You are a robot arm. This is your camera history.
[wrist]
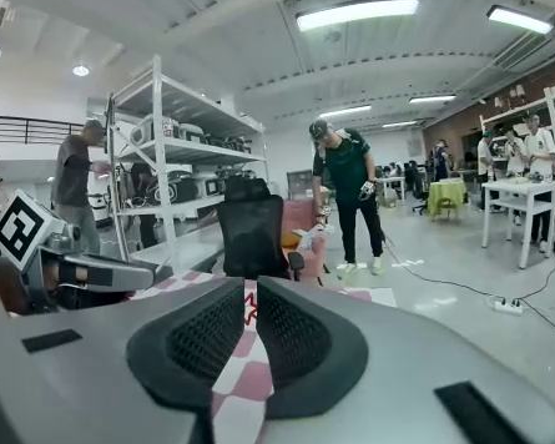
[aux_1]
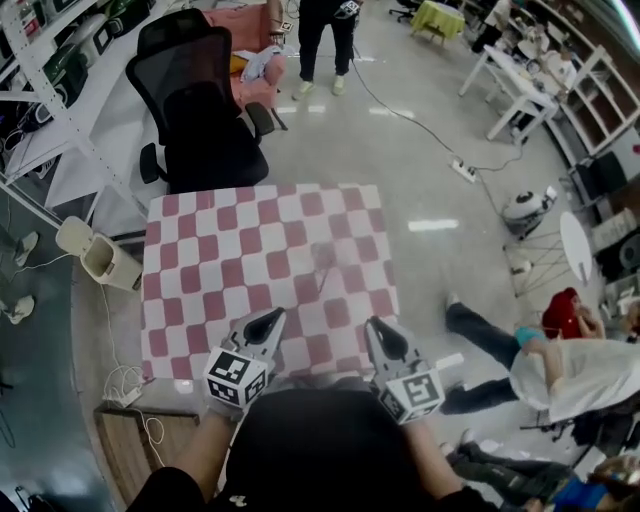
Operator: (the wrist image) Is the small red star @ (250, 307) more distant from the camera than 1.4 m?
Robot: No
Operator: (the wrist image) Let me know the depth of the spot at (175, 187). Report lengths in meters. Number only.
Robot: 1.2
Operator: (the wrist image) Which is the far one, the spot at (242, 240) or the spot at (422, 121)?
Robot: spot at (422, 121)
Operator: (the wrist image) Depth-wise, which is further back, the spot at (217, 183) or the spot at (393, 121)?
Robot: spot at (393, 121)
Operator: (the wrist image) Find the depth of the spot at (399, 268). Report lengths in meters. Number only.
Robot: 2.0
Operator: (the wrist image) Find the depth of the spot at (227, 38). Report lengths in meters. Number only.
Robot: 1.6
